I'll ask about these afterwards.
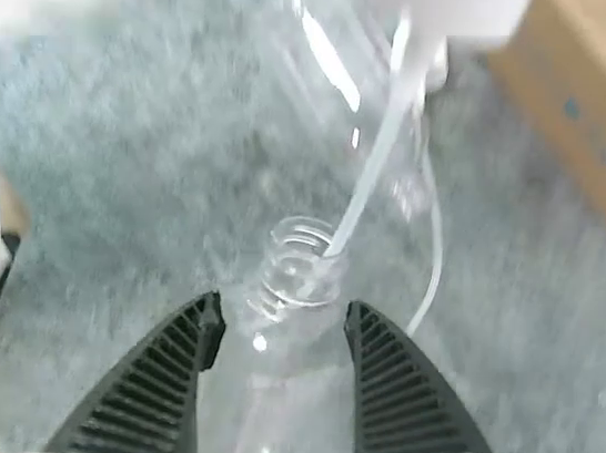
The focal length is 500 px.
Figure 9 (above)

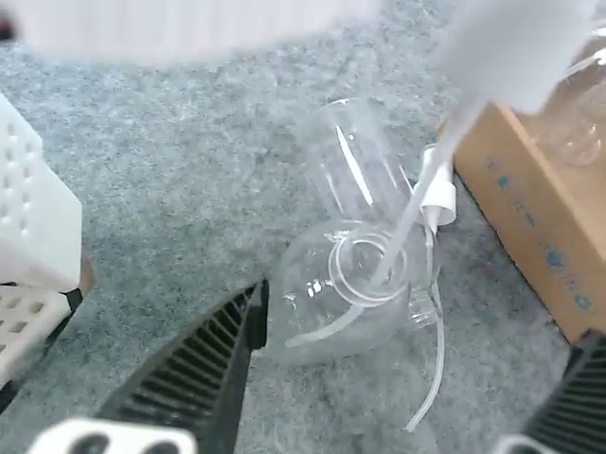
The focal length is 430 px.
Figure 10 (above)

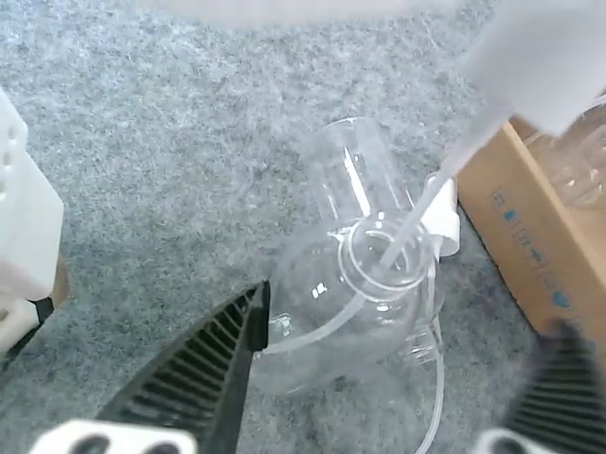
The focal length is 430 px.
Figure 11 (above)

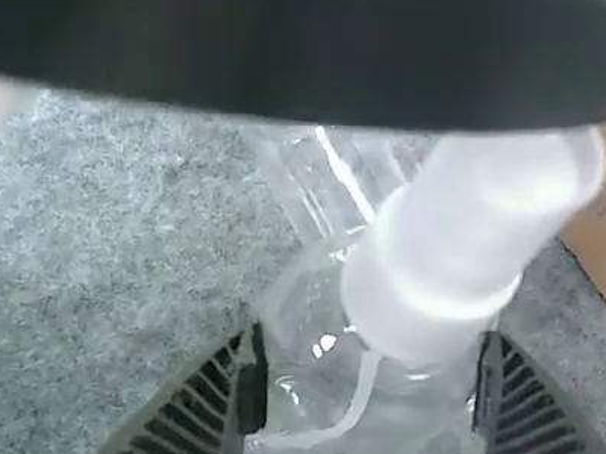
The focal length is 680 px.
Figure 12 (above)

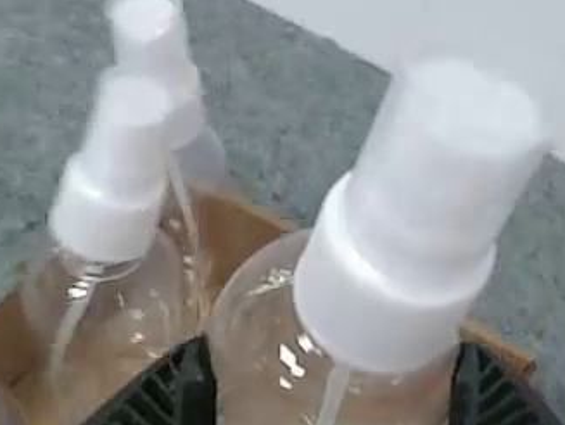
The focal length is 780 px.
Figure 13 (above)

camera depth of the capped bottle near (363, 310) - 4.2 inches
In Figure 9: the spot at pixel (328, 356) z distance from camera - 7.8 inches
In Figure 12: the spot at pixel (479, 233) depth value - 3.6 inches
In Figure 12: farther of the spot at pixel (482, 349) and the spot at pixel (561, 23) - the spot at pixel (482, 349)
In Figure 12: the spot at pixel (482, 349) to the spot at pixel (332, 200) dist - 4.4 inches
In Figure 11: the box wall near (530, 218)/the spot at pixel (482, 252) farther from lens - the spot at pixel (482, 252)
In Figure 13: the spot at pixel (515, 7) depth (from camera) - 14.1 inches
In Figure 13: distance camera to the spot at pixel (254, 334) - 5.0 inches
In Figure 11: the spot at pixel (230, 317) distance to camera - 4.5 inches
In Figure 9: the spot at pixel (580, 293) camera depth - 8.3 inches
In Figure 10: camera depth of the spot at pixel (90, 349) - 7.4 inches
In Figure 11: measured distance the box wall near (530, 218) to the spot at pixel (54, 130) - 9.1 inches
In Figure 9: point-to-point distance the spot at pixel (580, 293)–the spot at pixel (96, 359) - 7.8 inches
